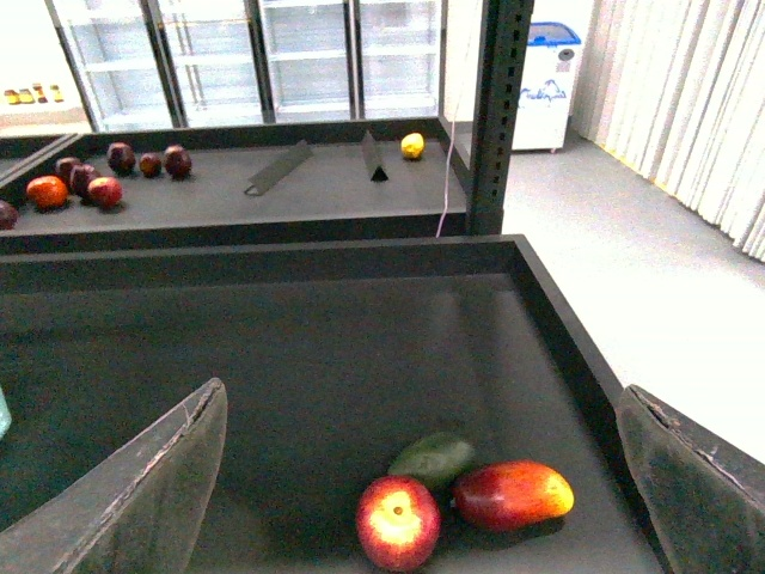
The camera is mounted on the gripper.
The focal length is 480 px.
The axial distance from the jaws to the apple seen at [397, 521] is 7.6 inches.
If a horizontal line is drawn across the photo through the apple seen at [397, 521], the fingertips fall above it.
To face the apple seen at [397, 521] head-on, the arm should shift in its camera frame down.
